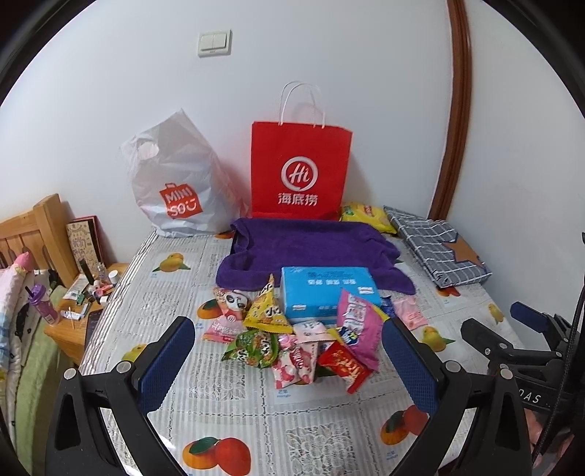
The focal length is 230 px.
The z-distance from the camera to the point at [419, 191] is 70 centimetres.
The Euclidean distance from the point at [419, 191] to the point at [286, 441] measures 83 centimetres.
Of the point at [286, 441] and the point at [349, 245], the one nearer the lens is the point at [286, 441].
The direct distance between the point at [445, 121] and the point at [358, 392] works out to 86 centimetres.
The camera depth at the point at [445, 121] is 55 centimetres.
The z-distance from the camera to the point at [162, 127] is 32 centimetres.
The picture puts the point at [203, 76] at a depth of 42 centimetres.
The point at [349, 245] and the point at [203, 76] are 60 centimetres apart.
